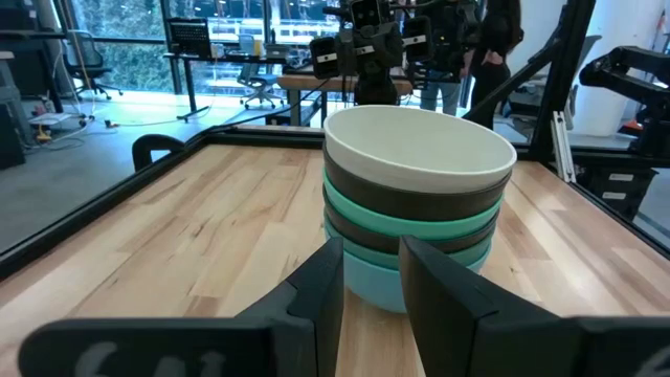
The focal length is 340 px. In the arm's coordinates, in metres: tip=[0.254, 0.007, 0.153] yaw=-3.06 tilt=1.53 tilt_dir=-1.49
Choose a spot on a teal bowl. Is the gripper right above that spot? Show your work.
Teal bowl: pixel (394, 226)
Going straight down, the gripper lands: below the image
Gap right in the image ~ 0.030 m
Gap up in the image ~ 0.112 m
Image right, in the arm's axes = (cos(yaw), sin(yaw)) = (cos(-3.06), sin(-3.06)) = (-0.997, -0.082)
Image up, in the arm's axes = (-sin(yaw), cos(yaw)) = (0.082, -0.997)
Move = gap right * image right + gap up * image up = 0.030 * (-0.997, -0.082) + 0.112 * (0.082, -0.997) = (-0.021, -0.114) m
New position = tip + move = (0.254, 0.007) + (-0.021, -0.114) = (0.233, -0.107) m
Distance to move = sqrt((-0.021)**2 + (-0.114)**2) = 0.116 m
Lined up (within 0.02 m)? 0.116 >= 0.02, so no
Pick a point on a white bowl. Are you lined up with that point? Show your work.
White bowl: pixel (420, 151)
Going straight down, the gripper lands: below the image
Gap right in the image ~ 0.069 m
Gap up in the image ~ 0.224 m
Image right, in the arm's axes = (cos(yaw), sin(yaw)) = (cos(-3.06), sin(-3.06)) = (-0.997, -0.082)
Image up, in the arm's axes = (-sin(yaw), cos(yaw)) = (0.082, -0.997)
Move = gap right * image right + gap up * image up = 0.069 * (-0.997, -0.082) + 0.224 * (0.082, -0.997) = (-0.050, -0.229) m
New position = tip + move = (0.254, 0.007) + (-0.050, -0.229) = (0.204, -0.222) m
Distance to move = sqrt((-0.050)**2 + (-0.229)**2) = 0.234 m
Lined up (within 0.02 m)? 0.234 >= 0.02, so no
